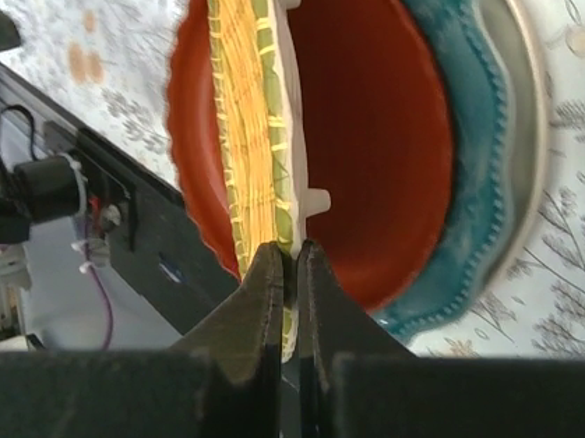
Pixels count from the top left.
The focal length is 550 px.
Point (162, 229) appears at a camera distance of 46.0 cm.
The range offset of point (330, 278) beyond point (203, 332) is 2.7 cm.
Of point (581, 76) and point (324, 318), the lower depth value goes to point (324, 318).
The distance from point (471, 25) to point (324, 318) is 12.7 cm.
